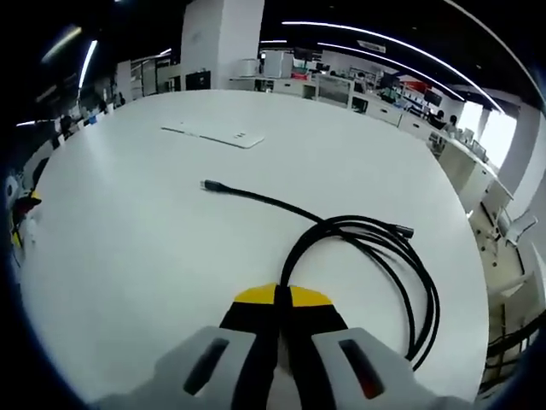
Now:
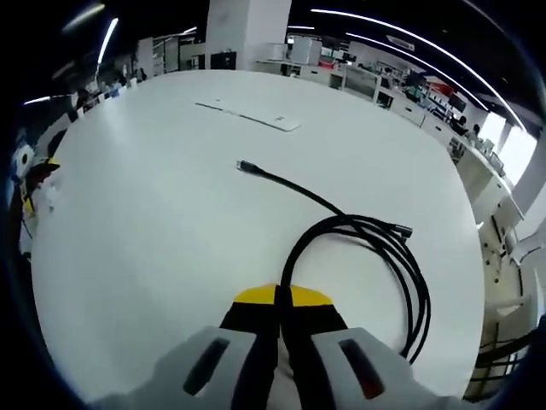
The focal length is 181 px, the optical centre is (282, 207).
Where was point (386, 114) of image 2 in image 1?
[361, 119]
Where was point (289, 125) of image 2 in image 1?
[249, 142]
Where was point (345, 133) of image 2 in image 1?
[314, 143]
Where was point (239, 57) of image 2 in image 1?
[213, 76]
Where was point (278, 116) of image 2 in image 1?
[239, 133]
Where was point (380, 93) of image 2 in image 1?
[354, 98]
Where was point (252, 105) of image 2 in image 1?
[216, 124]
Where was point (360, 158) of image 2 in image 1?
[330, 169]
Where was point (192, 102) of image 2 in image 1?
[158, 127]
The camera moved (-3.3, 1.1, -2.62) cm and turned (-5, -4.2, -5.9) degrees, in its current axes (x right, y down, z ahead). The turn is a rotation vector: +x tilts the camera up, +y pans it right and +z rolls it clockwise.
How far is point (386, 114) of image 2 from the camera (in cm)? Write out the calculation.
Match in image 1: (361, 119)
Lens distortion: too large to triangulate
Depth by eye ≈ 56.0 cm
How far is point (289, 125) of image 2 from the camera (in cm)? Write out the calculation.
Match in image 1: (249, 142)
Lens distortion: too large to triangulate
Depth by eye ≈ 31.5 cm
